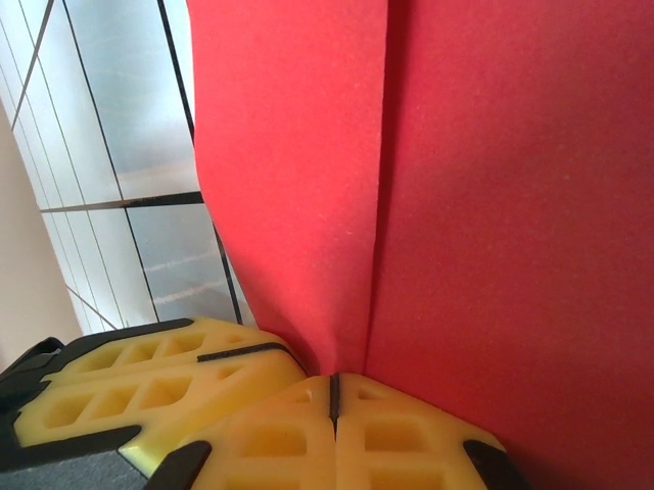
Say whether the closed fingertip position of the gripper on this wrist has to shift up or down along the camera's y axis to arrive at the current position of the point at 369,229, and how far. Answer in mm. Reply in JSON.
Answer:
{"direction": "up", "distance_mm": 38}

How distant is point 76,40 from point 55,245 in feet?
1.254

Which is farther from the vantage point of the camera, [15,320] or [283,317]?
[15,320]

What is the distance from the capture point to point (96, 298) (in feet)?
1.177

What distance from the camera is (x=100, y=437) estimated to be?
0.080 meters

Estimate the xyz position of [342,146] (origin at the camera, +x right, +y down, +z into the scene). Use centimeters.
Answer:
(0.3, -1.8, 7.1)

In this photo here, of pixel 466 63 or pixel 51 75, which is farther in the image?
pixel 51 75

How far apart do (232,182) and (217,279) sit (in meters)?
0.047

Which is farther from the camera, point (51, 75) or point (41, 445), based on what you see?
point (51, 75)

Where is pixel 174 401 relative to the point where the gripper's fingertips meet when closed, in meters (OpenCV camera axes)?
(-0.038, 0.002, 0.002)

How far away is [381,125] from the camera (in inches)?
2.51

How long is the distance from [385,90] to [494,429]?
0.187ft

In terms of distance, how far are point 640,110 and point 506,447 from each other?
52 mm

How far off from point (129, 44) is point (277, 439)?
13.5cm

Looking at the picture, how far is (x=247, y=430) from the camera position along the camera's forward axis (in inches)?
2.66

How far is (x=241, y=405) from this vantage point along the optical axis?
0.088m

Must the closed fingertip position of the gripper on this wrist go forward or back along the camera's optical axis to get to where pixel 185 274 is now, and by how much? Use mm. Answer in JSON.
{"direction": "forward", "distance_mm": 66}

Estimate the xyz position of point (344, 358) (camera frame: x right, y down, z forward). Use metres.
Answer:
(0.004, 0.024, 0.088)

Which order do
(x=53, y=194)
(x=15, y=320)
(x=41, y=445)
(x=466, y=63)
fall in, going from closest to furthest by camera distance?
1. (x=466, y=63)
2. (x=41, y=445)
3. (x=53, y=194)
4. (x=15, y=320)

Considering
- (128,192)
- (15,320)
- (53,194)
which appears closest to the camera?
(128,192)

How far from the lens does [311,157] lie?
0.255ft

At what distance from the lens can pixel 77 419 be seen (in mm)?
87

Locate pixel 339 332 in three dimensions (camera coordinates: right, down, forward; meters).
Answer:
(0.003, 0.018, 0.086)

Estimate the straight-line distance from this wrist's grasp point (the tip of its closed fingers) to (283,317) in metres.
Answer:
0.024

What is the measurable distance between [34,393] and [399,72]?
112 mm

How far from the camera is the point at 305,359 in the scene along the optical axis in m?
0.102

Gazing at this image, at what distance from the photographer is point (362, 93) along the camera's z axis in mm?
64
